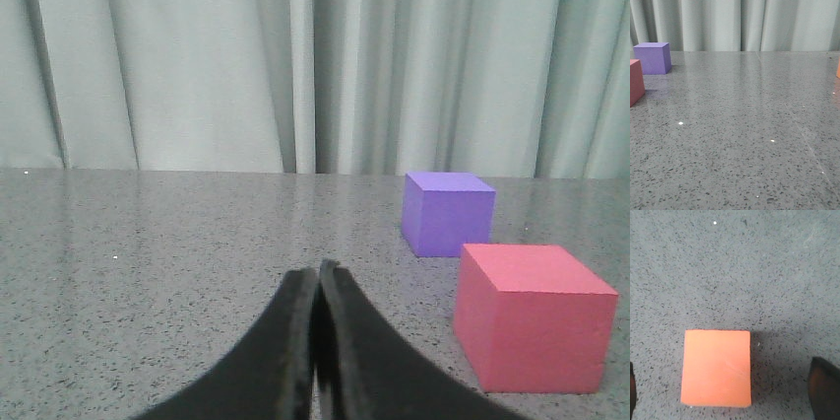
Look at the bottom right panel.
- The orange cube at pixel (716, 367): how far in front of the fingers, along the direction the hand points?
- 0.101 m in the pointing direction.
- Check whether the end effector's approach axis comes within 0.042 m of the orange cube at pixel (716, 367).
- No.
